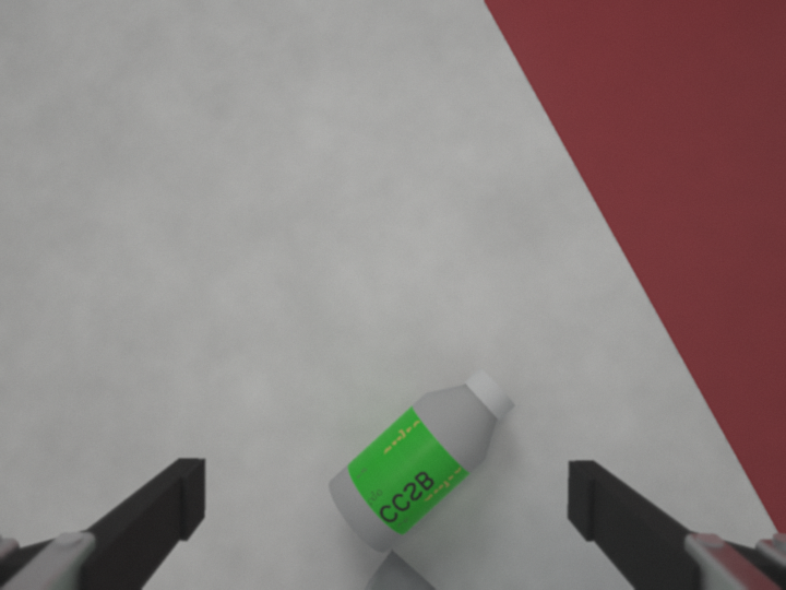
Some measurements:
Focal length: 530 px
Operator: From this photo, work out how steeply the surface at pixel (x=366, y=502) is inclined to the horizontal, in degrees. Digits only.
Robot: 5
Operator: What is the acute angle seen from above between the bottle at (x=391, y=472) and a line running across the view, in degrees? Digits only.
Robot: 42
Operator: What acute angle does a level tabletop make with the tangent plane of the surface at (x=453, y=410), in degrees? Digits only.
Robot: 35
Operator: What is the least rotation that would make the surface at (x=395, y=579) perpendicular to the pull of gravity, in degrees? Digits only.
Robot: 90
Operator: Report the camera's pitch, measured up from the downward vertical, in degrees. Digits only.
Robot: 14
